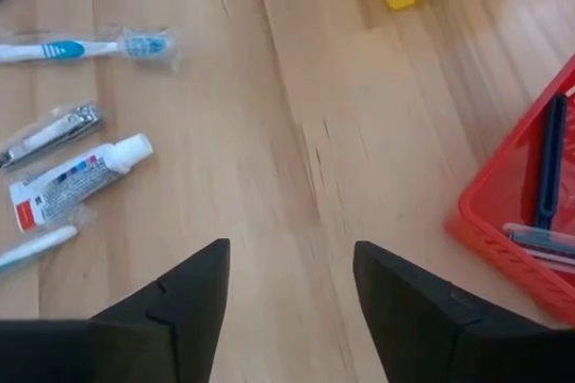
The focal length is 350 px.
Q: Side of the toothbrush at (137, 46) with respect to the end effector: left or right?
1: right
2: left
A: 2: left
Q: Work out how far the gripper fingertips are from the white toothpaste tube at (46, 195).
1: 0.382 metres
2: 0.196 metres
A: 2: 0.196 metres
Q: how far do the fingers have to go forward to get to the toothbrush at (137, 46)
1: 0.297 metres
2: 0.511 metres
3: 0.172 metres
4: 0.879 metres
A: 3: 0.172 metres
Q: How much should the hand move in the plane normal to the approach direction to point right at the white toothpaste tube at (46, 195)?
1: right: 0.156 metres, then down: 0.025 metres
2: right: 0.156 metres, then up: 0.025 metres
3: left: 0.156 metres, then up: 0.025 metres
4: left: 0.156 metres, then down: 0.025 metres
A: 4: left: 0.156 metres, then down: 0.025 metres
